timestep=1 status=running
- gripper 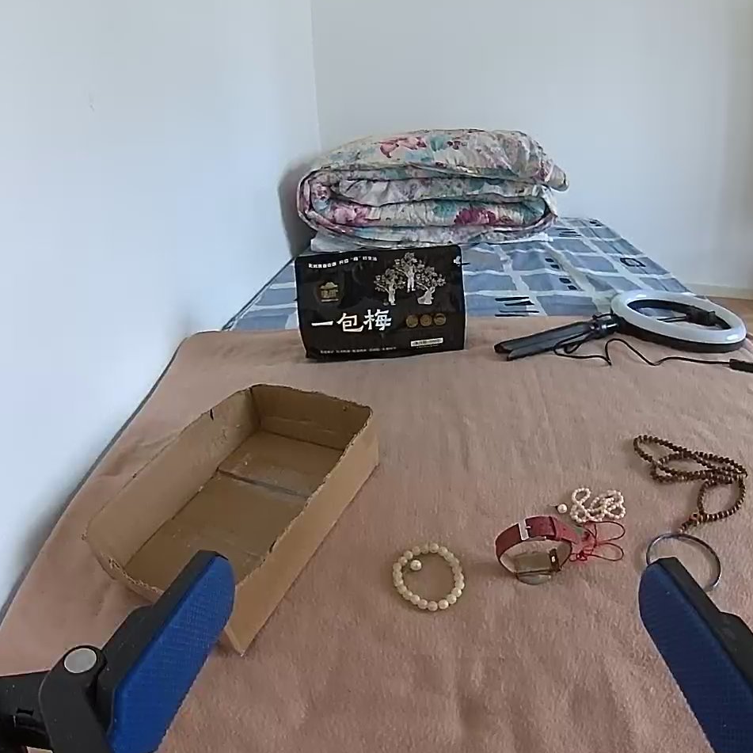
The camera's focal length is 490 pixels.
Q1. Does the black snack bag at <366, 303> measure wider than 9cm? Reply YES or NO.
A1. YES

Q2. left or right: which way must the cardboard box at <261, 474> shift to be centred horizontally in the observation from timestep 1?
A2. Right

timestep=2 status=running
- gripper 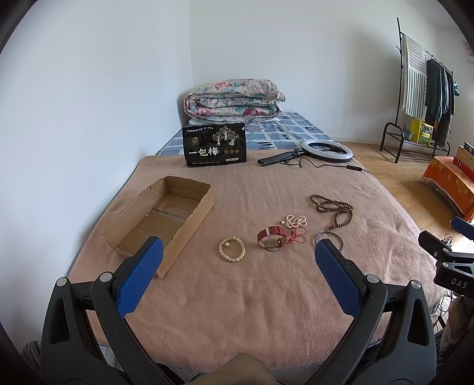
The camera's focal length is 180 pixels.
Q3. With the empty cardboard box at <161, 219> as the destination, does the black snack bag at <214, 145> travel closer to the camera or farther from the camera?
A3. Closer

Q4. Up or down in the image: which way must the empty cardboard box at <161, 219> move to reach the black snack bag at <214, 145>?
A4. Up

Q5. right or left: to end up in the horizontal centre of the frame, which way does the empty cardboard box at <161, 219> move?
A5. Right

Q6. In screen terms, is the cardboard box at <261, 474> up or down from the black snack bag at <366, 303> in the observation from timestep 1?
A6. Down

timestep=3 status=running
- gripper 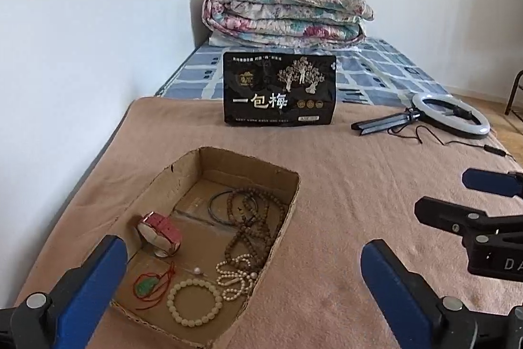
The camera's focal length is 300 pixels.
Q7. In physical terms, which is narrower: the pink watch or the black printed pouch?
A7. The pink watch

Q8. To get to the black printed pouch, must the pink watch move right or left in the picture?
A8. Right

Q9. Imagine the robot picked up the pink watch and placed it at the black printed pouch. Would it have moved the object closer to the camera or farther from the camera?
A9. Farther

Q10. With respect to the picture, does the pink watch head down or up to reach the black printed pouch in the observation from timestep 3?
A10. Up

